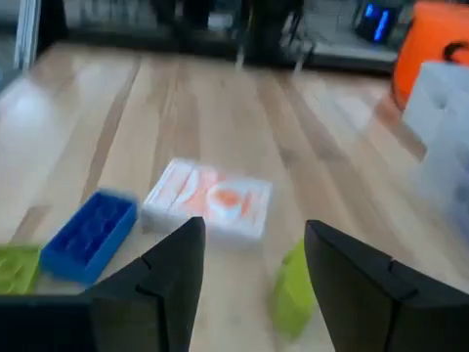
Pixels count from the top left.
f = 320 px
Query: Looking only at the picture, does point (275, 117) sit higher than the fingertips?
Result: Yes.
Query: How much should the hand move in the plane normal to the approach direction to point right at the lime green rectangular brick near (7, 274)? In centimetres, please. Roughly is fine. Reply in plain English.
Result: Approximately 14 centimeters left and 6 centimeters down.
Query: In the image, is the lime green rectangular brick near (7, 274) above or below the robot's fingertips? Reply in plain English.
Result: The lime green rectangular brick near (7, 274) appears below the robot's fingertips in the image.
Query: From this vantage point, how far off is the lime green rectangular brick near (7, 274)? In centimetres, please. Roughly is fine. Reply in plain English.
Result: 19 centimeters.
